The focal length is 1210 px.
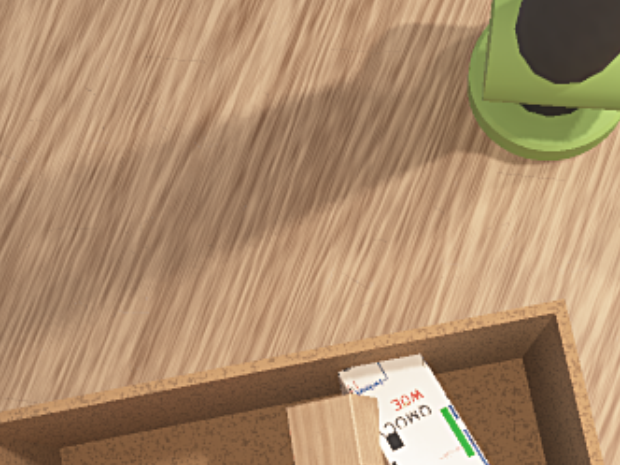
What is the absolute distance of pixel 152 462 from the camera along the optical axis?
97.7 centimetres

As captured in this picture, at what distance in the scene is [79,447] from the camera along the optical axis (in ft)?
3.231

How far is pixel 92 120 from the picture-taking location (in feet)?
3.456

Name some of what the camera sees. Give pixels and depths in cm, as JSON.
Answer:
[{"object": "block", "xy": [335, 436], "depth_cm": 77.8}]

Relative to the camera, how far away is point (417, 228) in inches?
39.73
